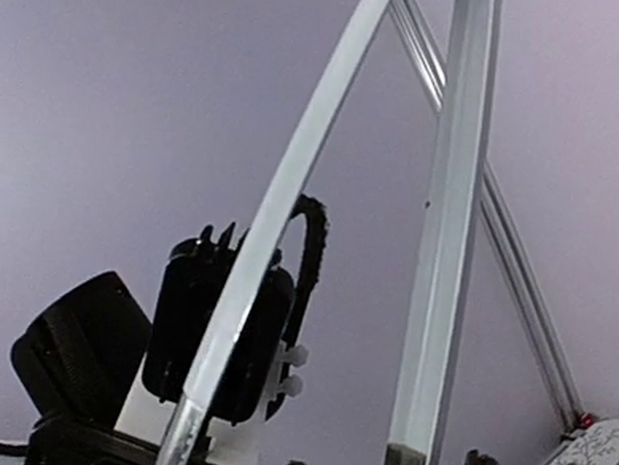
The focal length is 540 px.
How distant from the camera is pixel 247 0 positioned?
679mm

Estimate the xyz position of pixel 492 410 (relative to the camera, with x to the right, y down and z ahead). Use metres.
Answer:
(0.250, 0.252, 0.702)

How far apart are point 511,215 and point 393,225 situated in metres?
0.18

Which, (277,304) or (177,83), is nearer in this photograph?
(277,304)

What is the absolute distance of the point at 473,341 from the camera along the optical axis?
28.06 inches

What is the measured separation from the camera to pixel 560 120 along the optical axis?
0.60 meters

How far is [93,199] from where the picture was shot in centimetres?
57.4

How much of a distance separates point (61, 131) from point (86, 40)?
118 millimetres

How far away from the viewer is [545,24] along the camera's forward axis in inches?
22.26

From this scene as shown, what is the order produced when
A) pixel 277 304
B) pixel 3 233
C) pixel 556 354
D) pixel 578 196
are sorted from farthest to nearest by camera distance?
pixel 556 354 → pixel 578 196 → pixel 3 233 → pixel 277 304

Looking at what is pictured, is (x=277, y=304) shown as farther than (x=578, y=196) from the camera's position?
No

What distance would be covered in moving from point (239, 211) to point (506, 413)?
464mm

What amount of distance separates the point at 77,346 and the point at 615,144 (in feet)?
1.85

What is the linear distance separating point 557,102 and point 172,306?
0.58 metres

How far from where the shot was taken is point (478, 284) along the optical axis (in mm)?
731

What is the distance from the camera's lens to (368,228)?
2.247 feet

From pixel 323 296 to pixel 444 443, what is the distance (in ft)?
0.85

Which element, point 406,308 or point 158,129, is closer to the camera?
point 158,129

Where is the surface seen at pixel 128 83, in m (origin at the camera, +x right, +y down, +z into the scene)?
(-0.220, -0.173, 0.608)

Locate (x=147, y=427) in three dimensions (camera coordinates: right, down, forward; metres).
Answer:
(-0.056, 0.065, 0.170)

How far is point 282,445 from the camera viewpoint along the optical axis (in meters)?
0.60

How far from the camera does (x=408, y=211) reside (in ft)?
2.33

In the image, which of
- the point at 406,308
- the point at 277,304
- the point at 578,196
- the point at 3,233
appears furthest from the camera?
the point at 406,308
